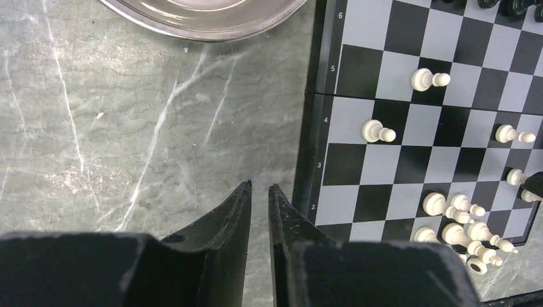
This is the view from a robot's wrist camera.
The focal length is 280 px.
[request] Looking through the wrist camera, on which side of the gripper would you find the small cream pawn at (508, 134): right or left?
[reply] right
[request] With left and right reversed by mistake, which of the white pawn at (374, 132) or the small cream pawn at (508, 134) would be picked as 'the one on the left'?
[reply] the small cream pawn
